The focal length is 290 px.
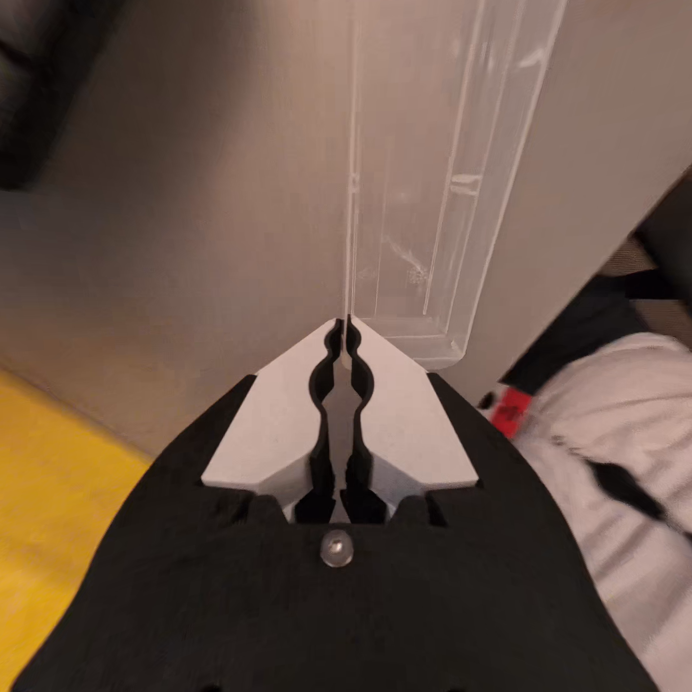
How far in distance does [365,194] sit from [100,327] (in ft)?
0.729

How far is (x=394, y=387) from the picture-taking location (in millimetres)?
90

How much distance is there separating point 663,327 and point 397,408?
76.0 cm

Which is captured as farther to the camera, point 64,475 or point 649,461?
point 649,461

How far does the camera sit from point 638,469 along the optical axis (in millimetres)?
257

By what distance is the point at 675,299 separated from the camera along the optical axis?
0.367m

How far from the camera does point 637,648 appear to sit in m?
0.217

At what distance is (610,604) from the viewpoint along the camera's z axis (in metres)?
0.236

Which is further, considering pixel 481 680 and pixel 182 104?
pixel 182 104

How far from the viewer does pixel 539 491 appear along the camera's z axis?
62mm

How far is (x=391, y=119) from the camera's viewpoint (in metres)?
0.202

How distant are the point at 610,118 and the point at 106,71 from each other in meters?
0.345

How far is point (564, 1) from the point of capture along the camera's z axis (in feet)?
0.622

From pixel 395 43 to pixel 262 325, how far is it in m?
0.212

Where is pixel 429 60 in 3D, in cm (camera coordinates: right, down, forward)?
(5.6, -19.2, 19.5)

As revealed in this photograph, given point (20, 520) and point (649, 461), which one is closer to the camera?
point (20, 520)

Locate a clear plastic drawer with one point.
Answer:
(412, 224)

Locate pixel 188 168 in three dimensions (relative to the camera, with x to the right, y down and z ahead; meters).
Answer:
(-0.110, -0.123, 0.202)
